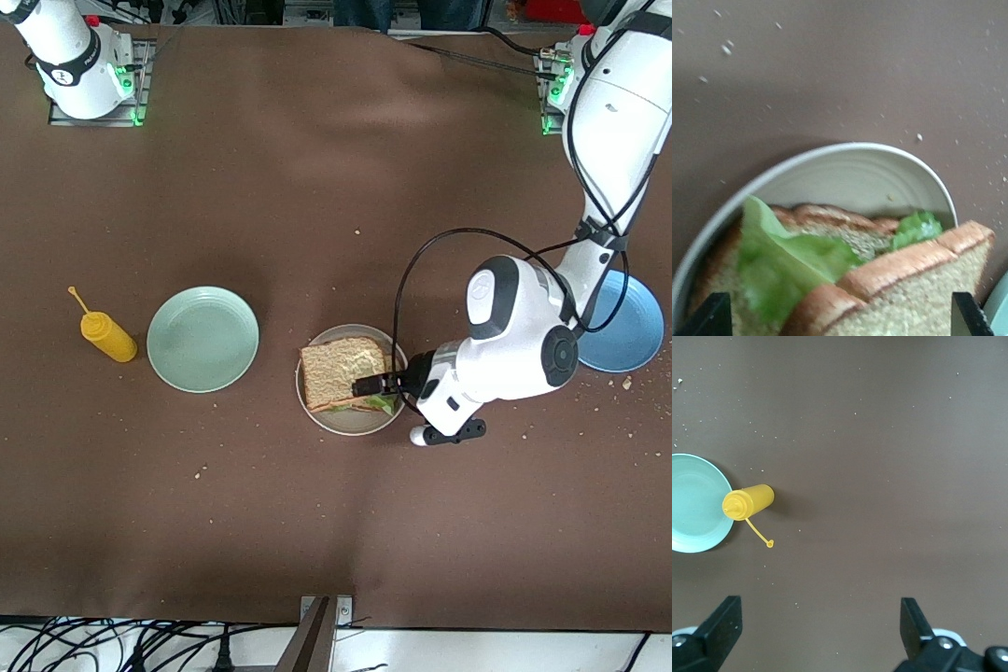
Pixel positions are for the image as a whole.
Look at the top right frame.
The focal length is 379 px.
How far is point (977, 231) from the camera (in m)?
0.241
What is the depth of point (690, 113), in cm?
18.7
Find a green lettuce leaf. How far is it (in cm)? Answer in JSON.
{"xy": [781, 261], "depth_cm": 19.5}
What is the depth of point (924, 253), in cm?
20.9
